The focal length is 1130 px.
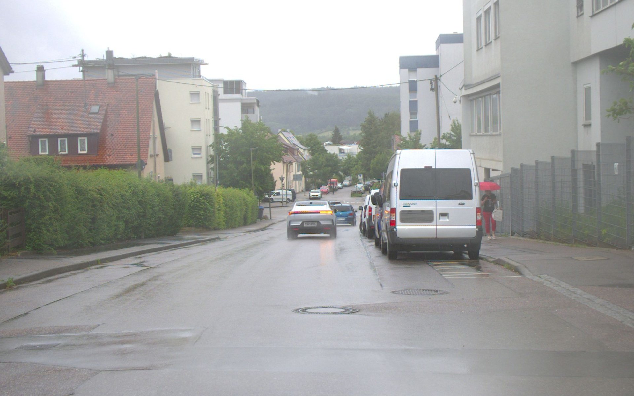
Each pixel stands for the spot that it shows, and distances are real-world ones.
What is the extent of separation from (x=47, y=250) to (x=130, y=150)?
128 feet

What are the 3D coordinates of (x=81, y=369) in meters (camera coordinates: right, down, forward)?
(-1.98, 1.48, 9.61)

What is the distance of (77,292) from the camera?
17919 mm

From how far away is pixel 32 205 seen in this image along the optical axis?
28.0 meters

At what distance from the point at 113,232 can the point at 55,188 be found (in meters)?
6.41

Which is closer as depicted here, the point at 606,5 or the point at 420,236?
the point at 420,236

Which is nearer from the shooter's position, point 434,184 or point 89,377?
point 89,377

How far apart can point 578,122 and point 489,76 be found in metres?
11.9

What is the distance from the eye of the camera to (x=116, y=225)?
113ft

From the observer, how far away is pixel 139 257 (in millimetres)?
29486

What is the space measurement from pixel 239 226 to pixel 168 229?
84.3ft

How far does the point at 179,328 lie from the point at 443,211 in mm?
11592

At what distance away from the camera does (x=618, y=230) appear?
75.9ft

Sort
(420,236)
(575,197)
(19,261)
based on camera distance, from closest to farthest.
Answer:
1. (420,236)
2. (19,261)
3. (575,197)

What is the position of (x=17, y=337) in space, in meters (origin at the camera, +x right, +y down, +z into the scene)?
(-3.18, 1.53, 12.12)

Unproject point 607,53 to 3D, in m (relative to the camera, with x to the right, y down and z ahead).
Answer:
(10.21, -4.86, 39.55)

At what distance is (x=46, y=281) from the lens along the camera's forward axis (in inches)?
813

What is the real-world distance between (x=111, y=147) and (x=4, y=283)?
49289 mm

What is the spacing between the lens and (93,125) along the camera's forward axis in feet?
221

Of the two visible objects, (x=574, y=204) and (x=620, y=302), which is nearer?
(x=620, y=302)

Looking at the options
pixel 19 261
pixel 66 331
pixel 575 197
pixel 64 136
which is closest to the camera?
pixel 66 331

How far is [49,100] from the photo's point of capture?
69.8 m

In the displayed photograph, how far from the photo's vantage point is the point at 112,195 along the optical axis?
113ft
